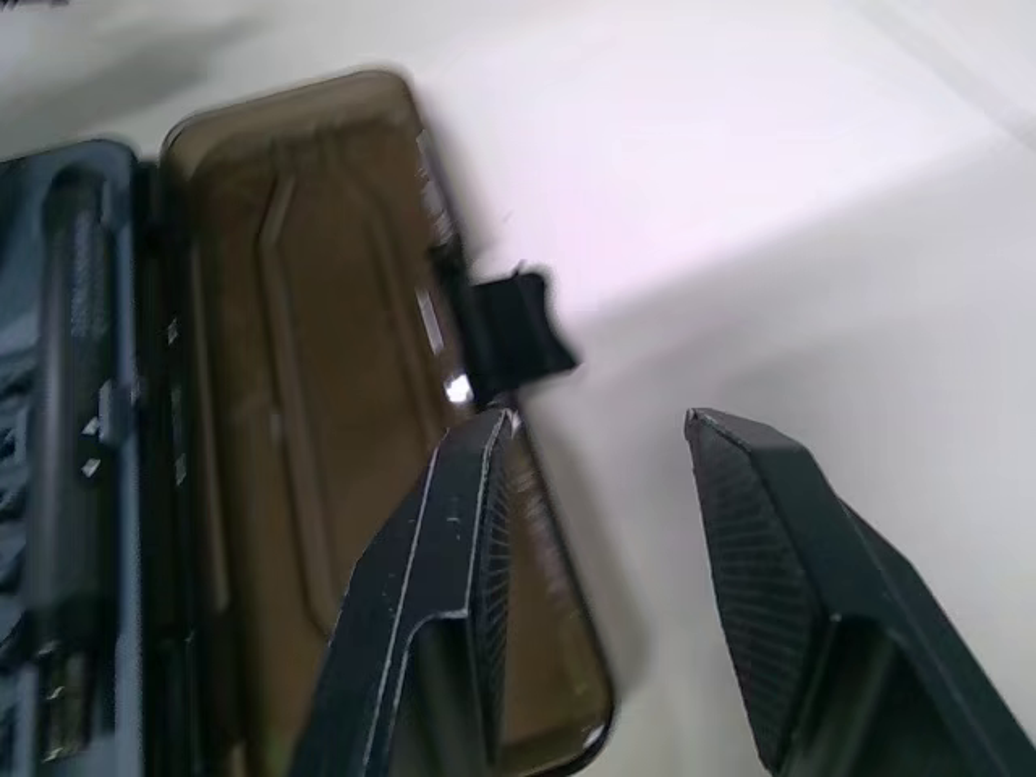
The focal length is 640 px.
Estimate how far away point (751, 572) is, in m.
0.07
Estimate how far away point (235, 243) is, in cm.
19.1
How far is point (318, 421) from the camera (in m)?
0.16
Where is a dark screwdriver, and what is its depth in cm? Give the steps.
Position in the image: (70, 533)
Edges: (33, 464), (112, 464)
Apparent span = 112 - 33 = 79 px
True span ≈ 1.7 cm
Distance from the camera = focal length × true span / apparent span = 640 × 1.7 / 79 = 13.8 cm
